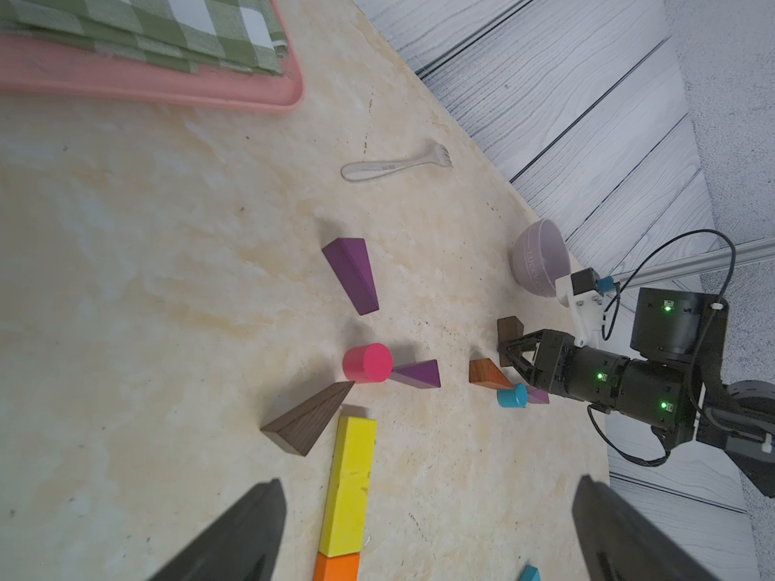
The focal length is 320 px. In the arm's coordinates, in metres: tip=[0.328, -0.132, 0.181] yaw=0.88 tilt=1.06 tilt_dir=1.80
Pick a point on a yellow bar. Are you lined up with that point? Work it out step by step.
Yellow bar: pixel (349, 481)
Where the gripper would land, going straight down: (225, 451)
Gap right in the image ≈ 0.084 m
Gap up in the image ≈ -0.024 m
Image right, in the arm's axes = (cos(yaw), sin(yaw)) = (cos(0.88), sin(0.88)) = (0.637, 0.771)
Image up, in the arm's axes = (-sin(yaw), cos(yaw)) = (-0.771, 0.637)
Move = gap right · image right + gap up · image up = 0.084 · (0.637, 0.771) + (-0.024) · (-0.771, 0.637) = (0.072, 0.049) m
Goal = tip + move = (0.328, -0.132) + (0.072, 0.049) = (0.400, -0.083) m
Length of the move = √(0.072² + 0.049²) = 0.087 m
Lined up (within 0.02 m)? 0.087 ≥ 0.02, so no
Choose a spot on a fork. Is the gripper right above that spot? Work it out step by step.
Fork: pixel (356, 172)
Where the gripper would land, going straight down: (225, 451)
Gap right in the image ≈ 0.077 m
Gap up in the image ≈ 0.233 m
Image right, in the arm's axes = (cos(yaw), sin(yaw)) = (cos(0.88), sin(0.88)) = (0.637, 0.771)
Image up, in the arm's axes = (-sin(yaw), cos(yaw)) = (-0.771, 0.637)
Move = gap right · image right + gap up · image up = 0.077 · (0.637, 0.771) + 0.233 · (-0.771, 0.637) = (-0.131, 0.208) m
Goal = tip + move = (0.328, -0.132) + (-0.131, 0.208) = (0.197, 0.076) m
Length of the move = √((-0.131)² + 0.208²) = 0.246 m
Lined up (within 0.02 m)? 0.246 ≥ 0.02, so no
